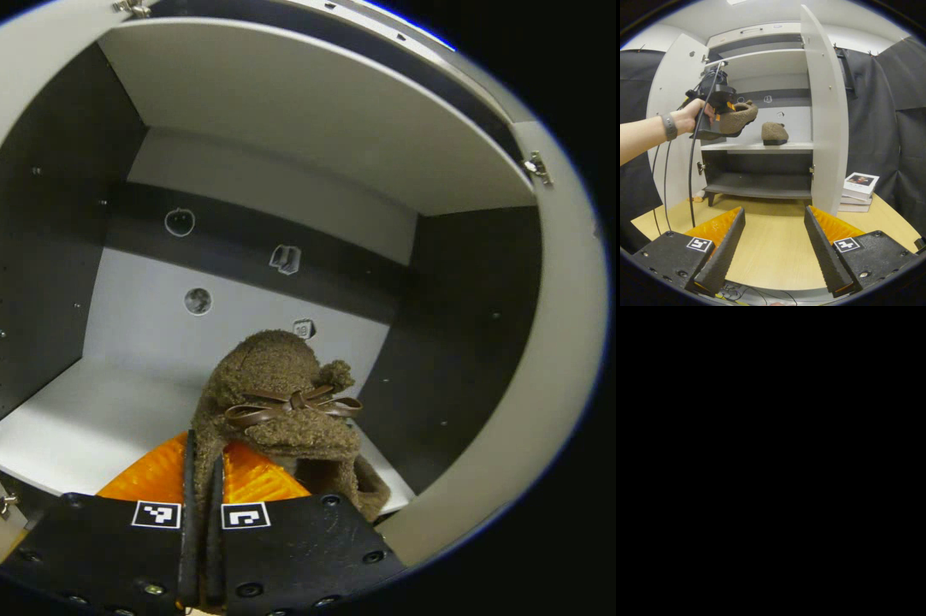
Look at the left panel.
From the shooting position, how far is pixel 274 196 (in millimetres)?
362

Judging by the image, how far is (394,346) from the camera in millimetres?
449

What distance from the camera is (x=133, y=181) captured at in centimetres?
29.0

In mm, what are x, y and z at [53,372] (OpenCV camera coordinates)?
(-319, 103, 229)

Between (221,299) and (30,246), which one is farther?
(221,299)

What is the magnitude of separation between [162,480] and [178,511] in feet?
0.090

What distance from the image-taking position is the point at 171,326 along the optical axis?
36.2 centimetres

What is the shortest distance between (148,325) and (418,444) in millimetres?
439

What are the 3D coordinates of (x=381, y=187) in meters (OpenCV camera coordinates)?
(0.138, -0.215, 0.402)

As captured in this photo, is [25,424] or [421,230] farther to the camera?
[421,230]

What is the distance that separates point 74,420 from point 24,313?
0.476 ft

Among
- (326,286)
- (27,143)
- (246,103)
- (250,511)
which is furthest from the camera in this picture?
(326,286)

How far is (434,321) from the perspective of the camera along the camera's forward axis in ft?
1.243

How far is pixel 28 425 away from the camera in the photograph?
0.136m

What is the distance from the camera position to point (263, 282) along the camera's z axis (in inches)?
15.34

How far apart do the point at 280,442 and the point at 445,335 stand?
31.7 cm

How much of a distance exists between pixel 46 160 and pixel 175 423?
0.364 m

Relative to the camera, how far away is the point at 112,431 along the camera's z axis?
209mm

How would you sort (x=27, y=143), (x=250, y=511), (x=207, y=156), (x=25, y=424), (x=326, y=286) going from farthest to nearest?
(x=326, y=286) → (x=207, y=156) → (x=25, y=424) → (x=27, y=143) → (x=250, y=511)

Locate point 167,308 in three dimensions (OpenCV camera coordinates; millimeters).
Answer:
(-199, 1, 354)

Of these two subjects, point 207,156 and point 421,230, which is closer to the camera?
point 207,156

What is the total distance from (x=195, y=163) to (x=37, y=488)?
47.0 cm

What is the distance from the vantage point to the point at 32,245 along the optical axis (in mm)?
145
